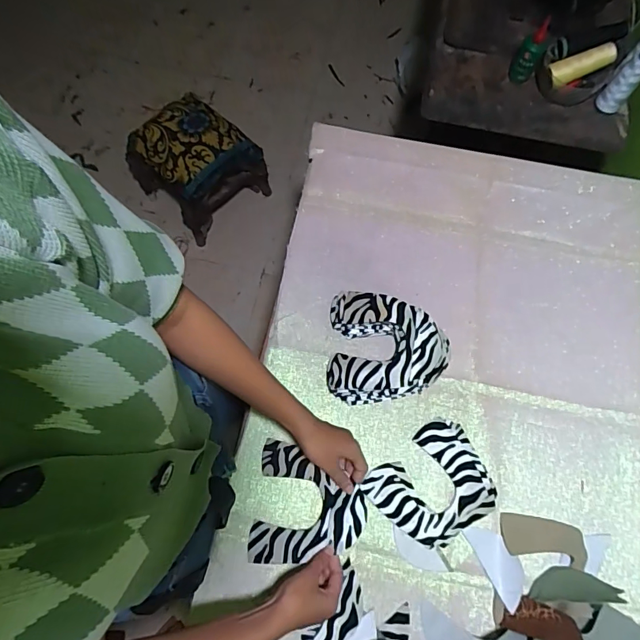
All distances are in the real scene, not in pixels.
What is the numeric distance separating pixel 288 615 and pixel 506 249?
24.90 inches

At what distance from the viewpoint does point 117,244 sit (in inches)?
12.22

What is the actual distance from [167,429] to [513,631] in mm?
527

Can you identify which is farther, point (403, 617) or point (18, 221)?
point (403, 617)

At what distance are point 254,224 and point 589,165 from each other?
110.6cm

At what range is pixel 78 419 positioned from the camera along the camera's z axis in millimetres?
245

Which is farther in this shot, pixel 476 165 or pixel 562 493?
pixel 476 165

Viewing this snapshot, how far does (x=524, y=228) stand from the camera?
0.76 m

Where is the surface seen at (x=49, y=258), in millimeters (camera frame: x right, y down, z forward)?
(-144, -33, 231)

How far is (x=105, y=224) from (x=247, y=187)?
4.710 feet

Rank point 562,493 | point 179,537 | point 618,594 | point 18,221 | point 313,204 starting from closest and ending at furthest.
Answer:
1. point 18,221
2. point 179,537
3. point 618,594
4. point 562,493
5. point 313,204

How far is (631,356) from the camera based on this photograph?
2.245 feet

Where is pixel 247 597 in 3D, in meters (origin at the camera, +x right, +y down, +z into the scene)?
(-0.097, 0.370, 0.579)

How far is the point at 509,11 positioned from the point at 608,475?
3.062 ft

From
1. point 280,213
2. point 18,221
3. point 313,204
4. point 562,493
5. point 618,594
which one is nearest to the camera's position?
point 18,221

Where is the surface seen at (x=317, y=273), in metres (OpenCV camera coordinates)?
(-0.003, -0.079, 0.730)

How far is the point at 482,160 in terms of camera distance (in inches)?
31.64

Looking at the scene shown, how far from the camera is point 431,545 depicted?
0.59m

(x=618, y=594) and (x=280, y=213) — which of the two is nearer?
(x=618, y=594)

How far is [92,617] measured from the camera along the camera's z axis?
25.2 centimetres

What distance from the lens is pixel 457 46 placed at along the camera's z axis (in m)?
0.89

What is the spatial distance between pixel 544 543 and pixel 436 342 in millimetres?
308

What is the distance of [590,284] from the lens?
0.73 metres
